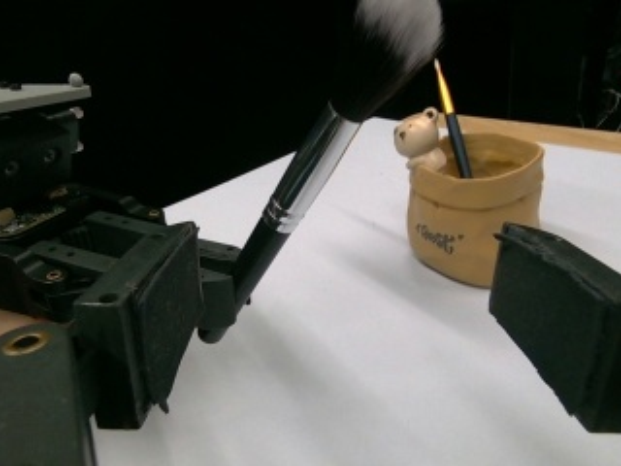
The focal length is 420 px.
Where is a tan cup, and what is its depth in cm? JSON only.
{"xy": [460, 208], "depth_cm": 24.2}
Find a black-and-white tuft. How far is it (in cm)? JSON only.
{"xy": [391, 37], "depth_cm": 9.9}
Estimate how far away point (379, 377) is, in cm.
22.3
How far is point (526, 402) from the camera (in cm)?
19.3
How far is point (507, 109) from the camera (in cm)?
131.8
